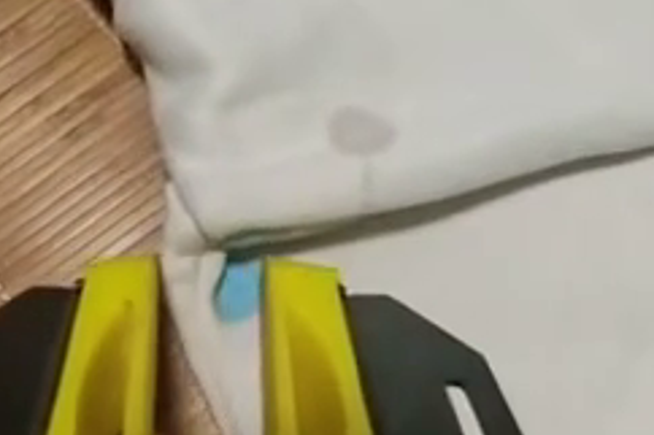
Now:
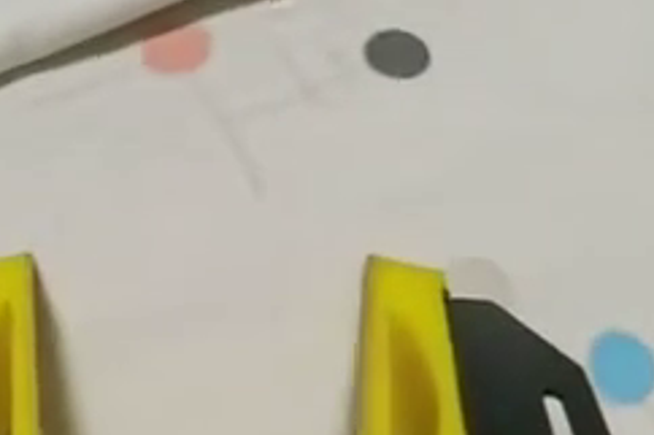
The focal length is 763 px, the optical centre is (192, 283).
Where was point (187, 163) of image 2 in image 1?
out of view
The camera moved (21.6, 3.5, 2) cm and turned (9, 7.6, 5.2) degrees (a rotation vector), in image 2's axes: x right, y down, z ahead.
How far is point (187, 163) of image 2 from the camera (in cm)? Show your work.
In image 1: out of view, so can't triangulate
Estimated depth ≈ 23.8 cm
